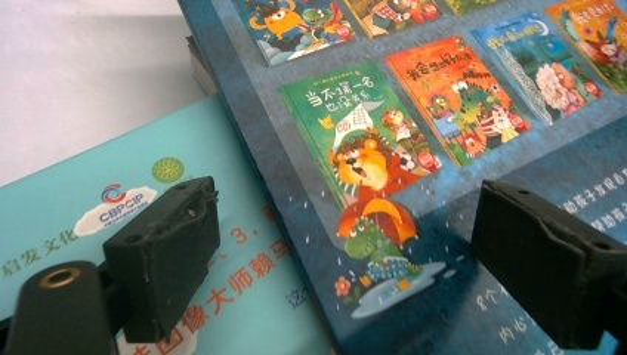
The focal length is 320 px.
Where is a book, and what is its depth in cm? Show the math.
Pixel: (465, 104)
Edges: (424, 44), (494, 147)
Size in pixels = √((494 - 424)² + (147 - 44)²) = 125 px
Actual size ≈ 5.0 cm
Distance = focal length · actual size / size in pixels = 320 · 5.0 / 125 = 12.8 cm
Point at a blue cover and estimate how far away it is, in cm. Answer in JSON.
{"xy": [462, 317], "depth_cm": 8.3}
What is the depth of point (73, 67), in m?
0.151
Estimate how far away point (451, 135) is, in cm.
11.6
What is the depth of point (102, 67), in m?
0.158
